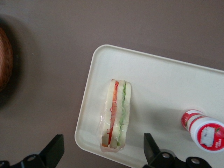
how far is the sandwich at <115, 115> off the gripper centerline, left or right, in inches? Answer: Right 0.7 in
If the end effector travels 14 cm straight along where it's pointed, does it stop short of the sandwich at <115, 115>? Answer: Nope
